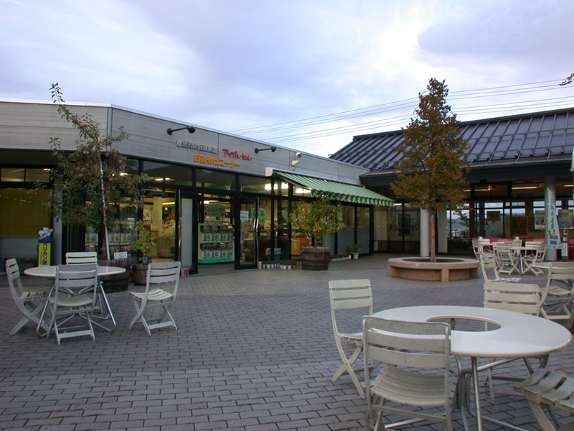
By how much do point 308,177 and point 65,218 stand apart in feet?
27.0

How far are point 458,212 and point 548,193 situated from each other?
389 cm

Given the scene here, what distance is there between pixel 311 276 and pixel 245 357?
702 centimetres

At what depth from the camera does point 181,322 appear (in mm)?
6203

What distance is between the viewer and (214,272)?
11.9 m

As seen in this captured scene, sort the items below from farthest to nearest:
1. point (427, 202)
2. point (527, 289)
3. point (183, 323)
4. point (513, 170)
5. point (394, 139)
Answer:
1. point (394, 139)
2. point (513, 170)
3. point (427, 202)
4. point (183, 323)
5. point (527, 289)

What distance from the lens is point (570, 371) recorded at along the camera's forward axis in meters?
4.23

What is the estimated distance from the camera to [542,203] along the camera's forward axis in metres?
17.2

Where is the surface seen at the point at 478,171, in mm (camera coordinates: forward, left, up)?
(16250, -7341, 1694)

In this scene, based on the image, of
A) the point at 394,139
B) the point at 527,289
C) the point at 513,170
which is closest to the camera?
the point at 527,289

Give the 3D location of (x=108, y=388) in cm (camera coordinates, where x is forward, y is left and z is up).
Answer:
(370, 156, -151)

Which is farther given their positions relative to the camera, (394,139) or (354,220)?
(394,139)

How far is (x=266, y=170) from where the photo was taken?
1329 centimetres

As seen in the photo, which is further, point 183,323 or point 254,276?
point 254,276

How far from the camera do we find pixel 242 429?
298cm

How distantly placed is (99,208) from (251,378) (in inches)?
236

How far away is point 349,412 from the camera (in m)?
3.29

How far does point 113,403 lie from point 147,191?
737 centimetres

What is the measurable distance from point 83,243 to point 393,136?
56.0ft

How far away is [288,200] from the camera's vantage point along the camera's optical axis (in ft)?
47.8

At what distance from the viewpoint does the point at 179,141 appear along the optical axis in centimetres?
1085

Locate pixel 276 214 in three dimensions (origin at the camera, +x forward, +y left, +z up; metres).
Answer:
(14.12, 0.35, 0.04)

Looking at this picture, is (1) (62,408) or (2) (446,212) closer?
(1) (62,408)
